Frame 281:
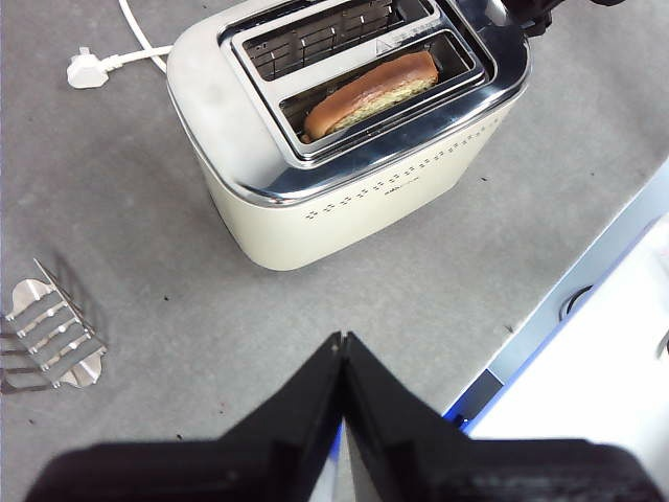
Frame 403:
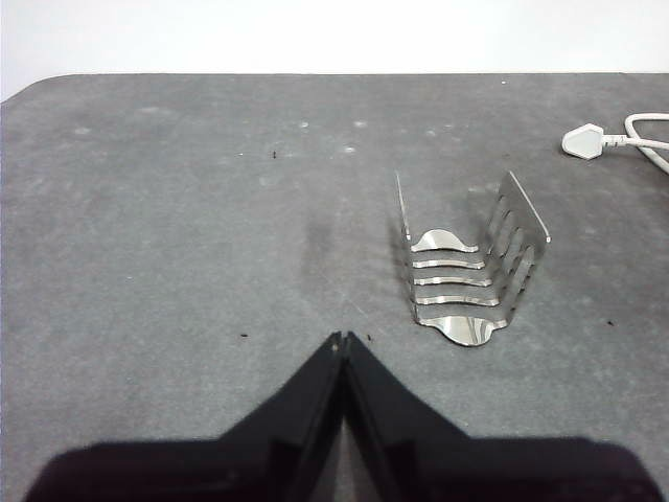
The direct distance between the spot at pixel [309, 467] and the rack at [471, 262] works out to 27.2 centimetres.
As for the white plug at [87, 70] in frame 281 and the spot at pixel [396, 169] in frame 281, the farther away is the white plug at [87, 70] in frame 281.
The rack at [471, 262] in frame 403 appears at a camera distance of 33.4 centimetres.
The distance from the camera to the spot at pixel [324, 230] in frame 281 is 38.2 centimetres.
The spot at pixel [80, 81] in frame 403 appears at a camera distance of 65.9 centimetres.
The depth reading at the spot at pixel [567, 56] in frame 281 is 58.4 centimetres.
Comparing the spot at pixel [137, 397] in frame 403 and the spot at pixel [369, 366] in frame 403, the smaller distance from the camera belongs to the spot at pixel [369, 366] in frame 403.
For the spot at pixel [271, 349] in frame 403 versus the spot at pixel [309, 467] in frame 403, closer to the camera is the spot at pixel [309, 467] in frame 403.
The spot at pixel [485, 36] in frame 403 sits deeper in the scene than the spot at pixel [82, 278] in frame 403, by 37.3 centimetres.
